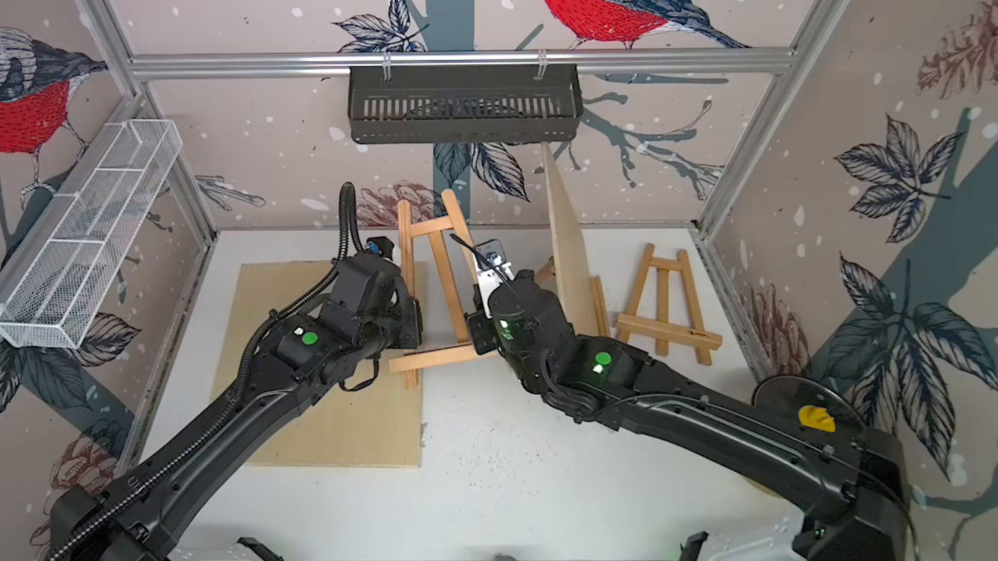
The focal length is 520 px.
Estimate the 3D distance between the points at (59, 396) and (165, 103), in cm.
56.7
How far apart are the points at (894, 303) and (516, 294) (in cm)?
59.3
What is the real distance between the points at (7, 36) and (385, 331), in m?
0.657
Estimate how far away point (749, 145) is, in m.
1.064
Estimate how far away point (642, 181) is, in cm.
119.1
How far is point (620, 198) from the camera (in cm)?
121.9
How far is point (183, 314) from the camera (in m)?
1.146
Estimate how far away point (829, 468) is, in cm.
42.5
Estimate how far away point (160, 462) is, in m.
0.435
